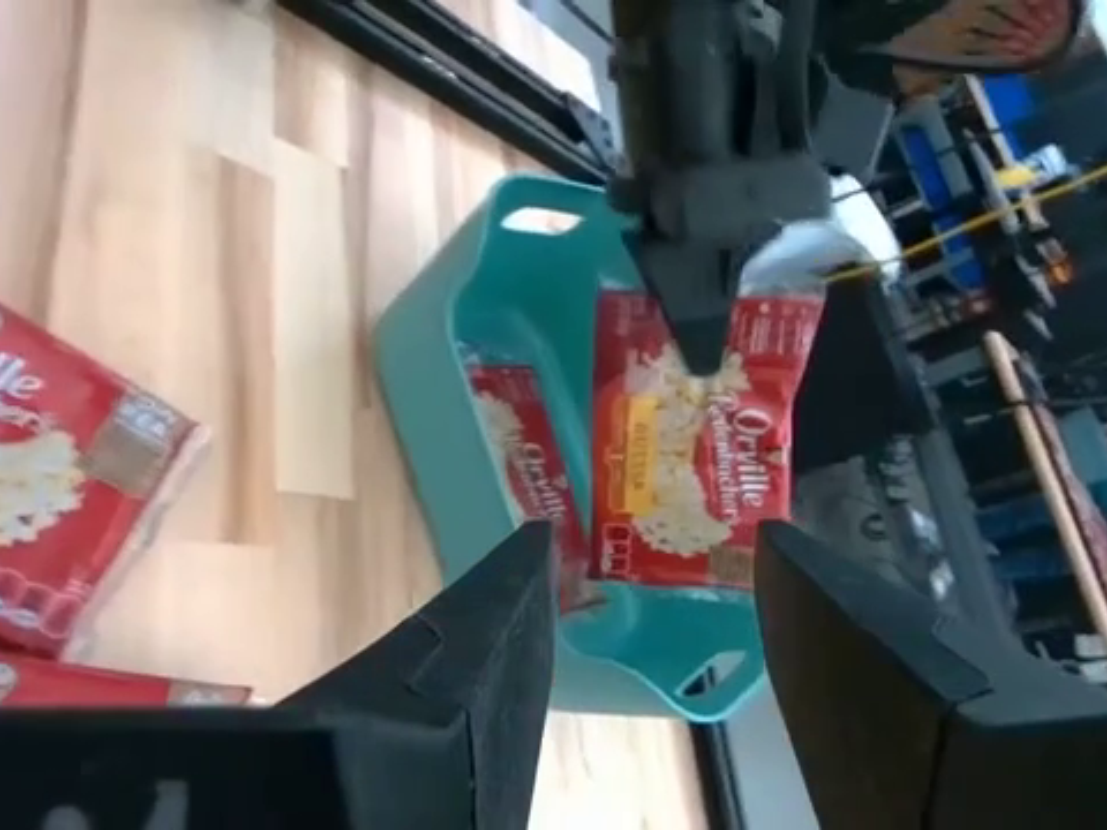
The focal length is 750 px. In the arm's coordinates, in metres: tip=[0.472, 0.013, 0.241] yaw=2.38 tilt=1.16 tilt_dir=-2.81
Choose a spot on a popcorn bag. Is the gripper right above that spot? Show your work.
Popcorn bag: pixel (501, 381)
Going straight down, the gripper lands at: (76, 754)
Offset right in the image ~ 0.148 m
Offset up in the image ~ 0.226 m
Image right, in the arm's axes = (cos(yaw), sin(yaw)) = (cos(2.38), sin(2.38)) = (-0.724, 0.690)
Image up, in the arm's axes = (-sin(yaw), cos(yaw)) = (-0.690, -0.724)
Move = offset right * image right + offset up * image up = 0.148 * (-0.724, 0.690) + 0.226 * (-0.690, -0.724) = (-0.263, -0.062) m
New position = tip + move = (0.472, 0.013) + (-0.263, -0.062) = (0.209, -0.049) m
Distance to move = sqrt((-0.263)**2 + (-0.062)**2) = 0.270 m
Lined up (within 0.02 m)? 0.270 >= 0.02, so no
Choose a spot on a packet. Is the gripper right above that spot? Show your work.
Packet: pixel (26, 457)
Going straight down, the gripper lands at: (76, 754)
Offset right in the image ~ -0.053 m
Offset up in the image ~ 0.088 m
Image right, in the arm's axes = (cos(yaw), sin(yaw)) = (cos(2.38), sin(2.38)) = (-0.724, 0.690)
Image up, in the arm's axes = (-sin(yaw), cos(yaw)) = (-0.690, -0.724)
Move = offset right * image right + offset up * image up = -0.053 * (-0.724, 0.690) + 0.088 * (-0.690, -0.724) = (-0.022, -0.100) m
New position = tip + move = (0.472, 0.013) + (-0.022, -0.100) = (0.450, -0.087) m
Distance to move = sqrt((-0.022)**2 + (-0.100)**2) = 0.102 m
Lined up (within 0.02 m)? 0.102 >= 0.02, so no
